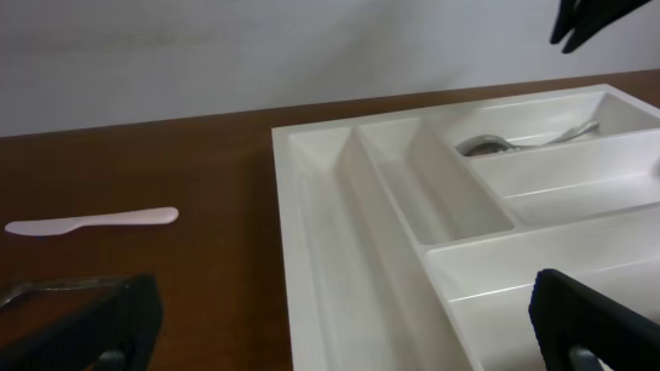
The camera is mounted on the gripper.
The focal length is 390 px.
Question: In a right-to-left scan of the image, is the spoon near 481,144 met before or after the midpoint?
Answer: before

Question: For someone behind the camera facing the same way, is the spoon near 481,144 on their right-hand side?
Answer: yes

